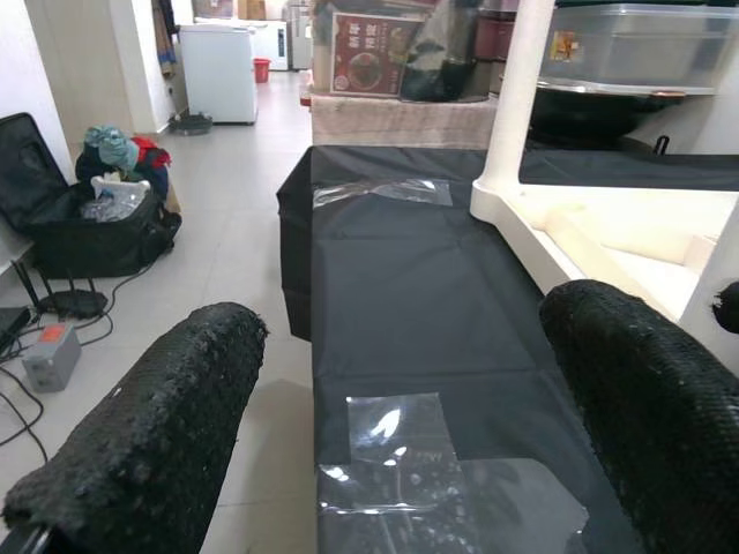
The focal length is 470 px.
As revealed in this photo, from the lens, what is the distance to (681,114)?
0.963 meters

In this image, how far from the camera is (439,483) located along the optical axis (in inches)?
9.05

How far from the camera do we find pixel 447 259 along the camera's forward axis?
0.425m

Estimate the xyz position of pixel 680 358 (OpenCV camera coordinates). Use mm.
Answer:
(45, 12, 68)

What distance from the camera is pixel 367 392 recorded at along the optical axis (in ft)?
0.922

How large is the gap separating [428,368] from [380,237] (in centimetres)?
18.7

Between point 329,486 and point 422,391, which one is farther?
point 422,391

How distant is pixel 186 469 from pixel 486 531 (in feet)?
0.608

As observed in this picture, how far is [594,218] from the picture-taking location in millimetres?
438

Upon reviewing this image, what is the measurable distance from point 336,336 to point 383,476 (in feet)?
0.376

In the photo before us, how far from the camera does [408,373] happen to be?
296mm

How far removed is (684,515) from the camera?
0.199ft

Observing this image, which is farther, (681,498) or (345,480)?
(345,480)

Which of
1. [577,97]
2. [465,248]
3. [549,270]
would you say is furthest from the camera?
[577,97]

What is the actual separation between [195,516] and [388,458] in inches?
7.29

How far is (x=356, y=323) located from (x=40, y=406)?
45.46 inches

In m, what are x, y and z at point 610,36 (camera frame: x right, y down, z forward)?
(0.419, -0.414, 0.819)

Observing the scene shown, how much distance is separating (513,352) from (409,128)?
3.129ft

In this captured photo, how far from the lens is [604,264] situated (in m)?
0.364

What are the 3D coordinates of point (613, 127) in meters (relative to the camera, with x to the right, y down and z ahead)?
(0.471, -0.282, 0.909)

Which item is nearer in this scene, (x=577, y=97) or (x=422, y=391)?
(x=422, y=391)

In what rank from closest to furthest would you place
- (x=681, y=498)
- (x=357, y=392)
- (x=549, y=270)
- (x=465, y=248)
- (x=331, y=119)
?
(x=681, y=498), (x=357, y=392), (x=549, y=270), (x=465, y=248), (x=331, y=119)

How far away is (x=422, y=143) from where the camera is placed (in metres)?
1.198
